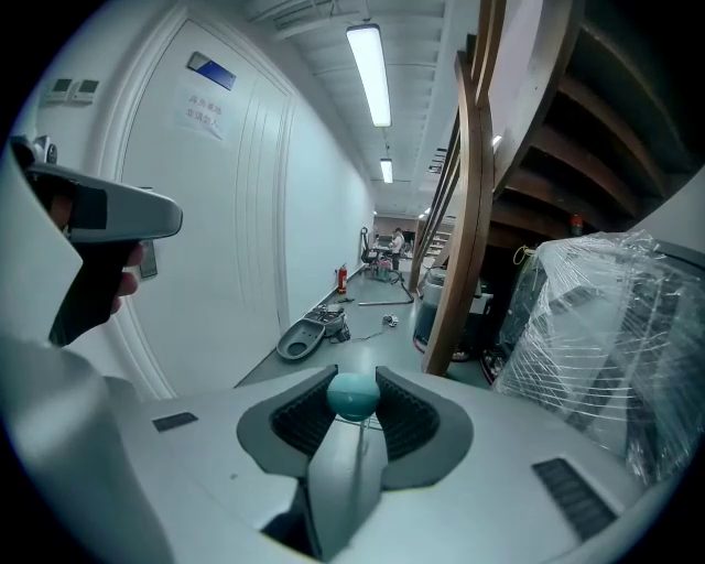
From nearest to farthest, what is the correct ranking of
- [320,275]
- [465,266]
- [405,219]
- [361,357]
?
[465,266]
[361,357]
[320,275]
[405,219]

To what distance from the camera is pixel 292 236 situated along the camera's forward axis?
1.606 meters

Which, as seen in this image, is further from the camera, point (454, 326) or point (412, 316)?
point (412, 316)

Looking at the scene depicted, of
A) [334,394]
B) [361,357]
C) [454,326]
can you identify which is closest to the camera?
[334,394]

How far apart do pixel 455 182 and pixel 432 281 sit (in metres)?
1.010

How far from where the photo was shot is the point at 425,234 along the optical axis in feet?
8.920

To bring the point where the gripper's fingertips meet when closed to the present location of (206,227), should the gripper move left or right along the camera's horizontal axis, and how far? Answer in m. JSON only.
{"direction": "left", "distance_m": 0.789}

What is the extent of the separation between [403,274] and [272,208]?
3.765 m

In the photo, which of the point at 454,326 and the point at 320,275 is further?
the point at 320,275

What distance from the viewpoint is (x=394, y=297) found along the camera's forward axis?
10.484 feet

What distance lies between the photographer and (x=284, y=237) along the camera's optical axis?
137.5cm

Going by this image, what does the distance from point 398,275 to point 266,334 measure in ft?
11.986

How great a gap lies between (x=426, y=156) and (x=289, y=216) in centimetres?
345.1

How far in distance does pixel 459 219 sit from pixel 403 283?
10.124 ft

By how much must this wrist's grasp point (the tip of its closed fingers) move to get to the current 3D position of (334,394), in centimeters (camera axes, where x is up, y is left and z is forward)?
(-1.5, 0.5, -2.0)

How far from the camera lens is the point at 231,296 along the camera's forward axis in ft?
3.114

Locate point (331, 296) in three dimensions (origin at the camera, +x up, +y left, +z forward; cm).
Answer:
(-29.2, 41.7, 299.2)

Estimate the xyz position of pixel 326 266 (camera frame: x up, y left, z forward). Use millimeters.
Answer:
(235, 431, 2591)

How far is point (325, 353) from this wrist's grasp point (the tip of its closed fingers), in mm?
1589

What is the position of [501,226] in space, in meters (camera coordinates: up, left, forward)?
(0.468, -1.266, 1.110)

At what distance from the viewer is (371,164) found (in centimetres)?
399.9

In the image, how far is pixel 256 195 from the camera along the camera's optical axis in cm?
100.1

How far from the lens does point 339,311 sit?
2.035 m

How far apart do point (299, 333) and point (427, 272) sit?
1.539 m

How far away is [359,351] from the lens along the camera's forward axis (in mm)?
1583

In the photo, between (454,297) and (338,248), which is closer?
(454,297)

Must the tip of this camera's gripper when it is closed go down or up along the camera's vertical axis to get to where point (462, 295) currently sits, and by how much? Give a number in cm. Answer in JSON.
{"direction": "down", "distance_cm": 4.6}
